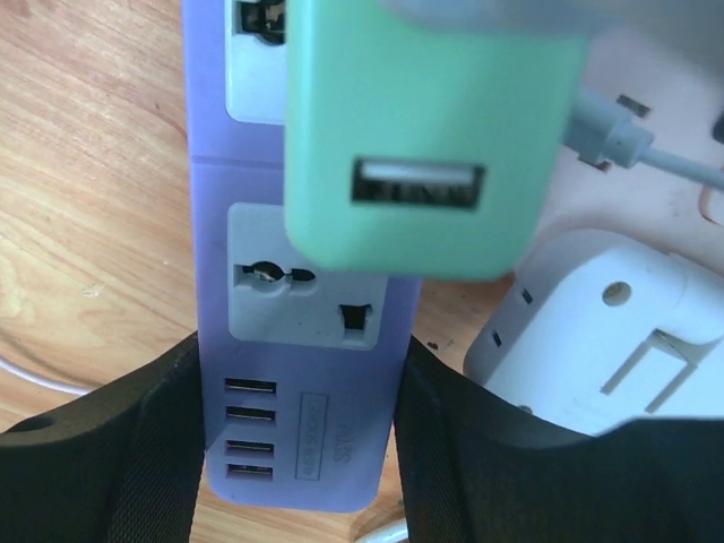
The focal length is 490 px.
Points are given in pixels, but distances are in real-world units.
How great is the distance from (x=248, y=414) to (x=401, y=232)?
0.078 metres

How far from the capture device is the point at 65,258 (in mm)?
148

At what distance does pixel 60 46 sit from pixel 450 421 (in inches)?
5.15

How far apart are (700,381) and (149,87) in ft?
0.500

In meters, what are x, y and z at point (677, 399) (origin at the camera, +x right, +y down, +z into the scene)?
(0.072, 0.029, 0.117)

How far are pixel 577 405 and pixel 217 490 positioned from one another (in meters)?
0.095

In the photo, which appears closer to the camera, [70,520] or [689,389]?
[70,520]

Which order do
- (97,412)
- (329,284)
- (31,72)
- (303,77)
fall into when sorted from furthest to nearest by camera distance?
(31,72)
(329,284)
(97,412)
(303,77)

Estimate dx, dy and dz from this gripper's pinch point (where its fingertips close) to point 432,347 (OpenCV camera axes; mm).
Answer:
(42, 7, 19)

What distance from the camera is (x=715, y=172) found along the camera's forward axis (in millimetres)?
111

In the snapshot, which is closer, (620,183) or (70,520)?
(70,520)

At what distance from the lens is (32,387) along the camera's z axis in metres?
0.172

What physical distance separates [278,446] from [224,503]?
102mm

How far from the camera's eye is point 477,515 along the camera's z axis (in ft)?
0.211

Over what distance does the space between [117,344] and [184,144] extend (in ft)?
0.254

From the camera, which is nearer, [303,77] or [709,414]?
[303,77]

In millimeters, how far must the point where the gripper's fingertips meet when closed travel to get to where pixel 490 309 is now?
61

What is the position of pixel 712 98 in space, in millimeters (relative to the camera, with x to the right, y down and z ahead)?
(71, -35, 104)

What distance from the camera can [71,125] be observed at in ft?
0.423

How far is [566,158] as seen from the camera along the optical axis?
0.356ft

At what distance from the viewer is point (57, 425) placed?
0.221 feet

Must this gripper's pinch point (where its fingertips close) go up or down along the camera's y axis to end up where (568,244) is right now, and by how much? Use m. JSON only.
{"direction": "up", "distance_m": 0.025}

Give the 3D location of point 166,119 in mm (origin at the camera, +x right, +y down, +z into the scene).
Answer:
(-54, -42, 129)

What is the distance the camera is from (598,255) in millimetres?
104

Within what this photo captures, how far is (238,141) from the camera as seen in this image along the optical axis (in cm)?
8.5

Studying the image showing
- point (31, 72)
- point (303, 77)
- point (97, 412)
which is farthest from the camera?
point (31, 72)

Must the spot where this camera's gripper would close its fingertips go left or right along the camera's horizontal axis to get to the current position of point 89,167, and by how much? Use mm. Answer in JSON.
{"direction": "left", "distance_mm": 61}
